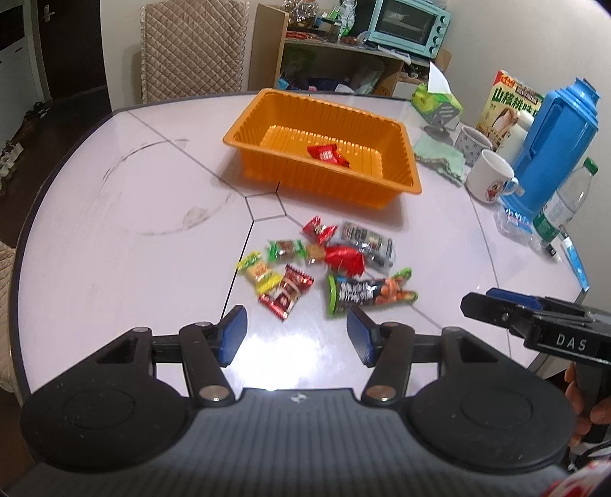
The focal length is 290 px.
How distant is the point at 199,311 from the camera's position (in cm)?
27.7

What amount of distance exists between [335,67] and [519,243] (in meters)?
1.369

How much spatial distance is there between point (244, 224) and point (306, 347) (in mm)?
171

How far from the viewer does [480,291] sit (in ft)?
1.164

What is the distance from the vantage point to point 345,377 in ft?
0.851

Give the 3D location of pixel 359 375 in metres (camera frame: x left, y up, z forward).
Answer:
(-0.062, -0.135, 0.263)

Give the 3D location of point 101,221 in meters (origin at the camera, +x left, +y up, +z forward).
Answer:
(0.266, 0.028, 0.318)

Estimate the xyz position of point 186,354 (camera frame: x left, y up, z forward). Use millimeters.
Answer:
(34, -34, 77)

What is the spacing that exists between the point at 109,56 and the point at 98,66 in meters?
1.578

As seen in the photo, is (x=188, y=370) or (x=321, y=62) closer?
(x=188, y=370)

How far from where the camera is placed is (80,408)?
0.140ft

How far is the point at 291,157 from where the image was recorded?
34.7cm

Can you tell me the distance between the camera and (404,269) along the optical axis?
32.9 centimetres

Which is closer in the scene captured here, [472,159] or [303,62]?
[472,159]

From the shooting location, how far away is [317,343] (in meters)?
0.278

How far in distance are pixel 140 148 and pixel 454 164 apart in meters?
0.605

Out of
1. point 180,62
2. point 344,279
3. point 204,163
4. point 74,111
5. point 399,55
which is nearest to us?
point 344,279

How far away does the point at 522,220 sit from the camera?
442mm

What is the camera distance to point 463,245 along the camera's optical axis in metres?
0.406

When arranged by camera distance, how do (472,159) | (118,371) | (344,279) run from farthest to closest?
(472,159) > (344,279) > (118,371)

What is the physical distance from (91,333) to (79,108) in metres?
2.735

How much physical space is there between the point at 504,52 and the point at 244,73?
1.286m

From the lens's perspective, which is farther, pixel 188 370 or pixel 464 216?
pixel 464 216
